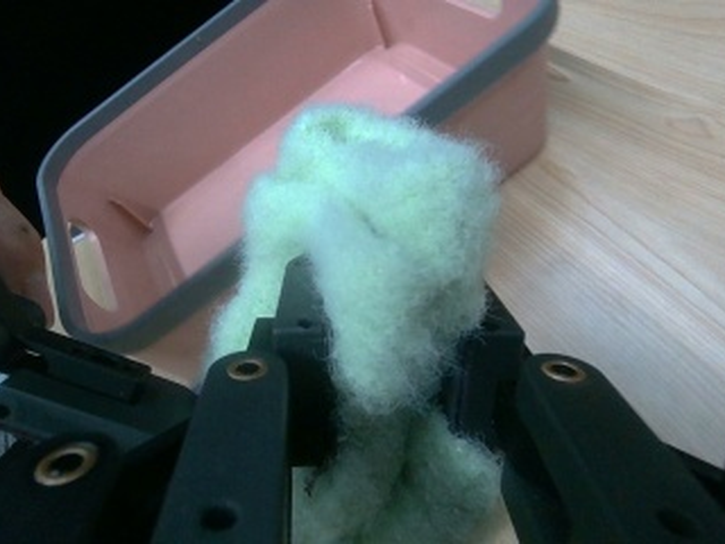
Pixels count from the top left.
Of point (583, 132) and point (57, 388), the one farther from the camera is point (583, 132).
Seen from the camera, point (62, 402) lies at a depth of 7 centimetres.
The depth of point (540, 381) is 7 centimetres.
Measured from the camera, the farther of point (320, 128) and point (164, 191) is point (164, 191).
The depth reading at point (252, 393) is 6 centimetres.
